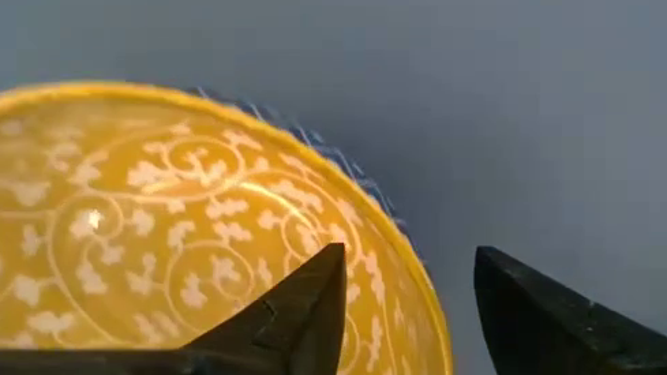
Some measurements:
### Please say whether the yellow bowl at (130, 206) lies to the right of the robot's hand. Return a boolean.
false

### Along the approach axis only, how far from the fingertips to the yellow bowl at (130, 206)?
0.013 m

